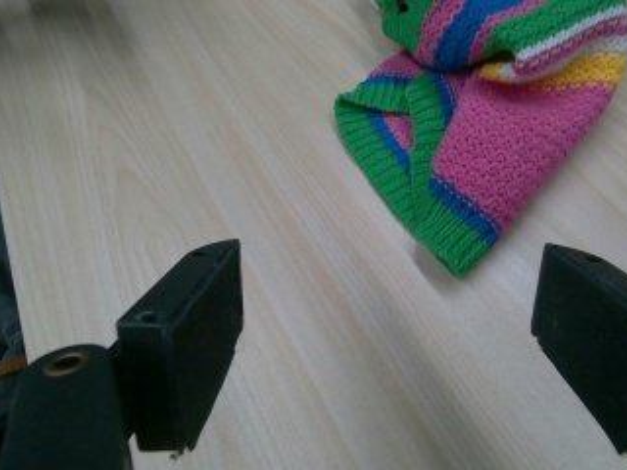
Query: checking depth order, the surface at column 79, row 230 or the surface at column 498, row 418 nearer the camera?
Result: The surface at column 498, row 418
Query: The surface at column 481, row 108 or the surface at column 379, row 122, farther from camera?
Result: The surface at column 379, row 122
Query: the depth at the surface at column 496, row 375? Report lengths in mm.
Result: Approximately 150 mm
Query: distance camera the surface at column 271, row 118
Report lengths in mm.
Result: Approximately 238 mm
Query: How far off is the surface at column 10, row 241 from whoever took this picture? Report lengths in mm.
Result: Approximately 238 mm
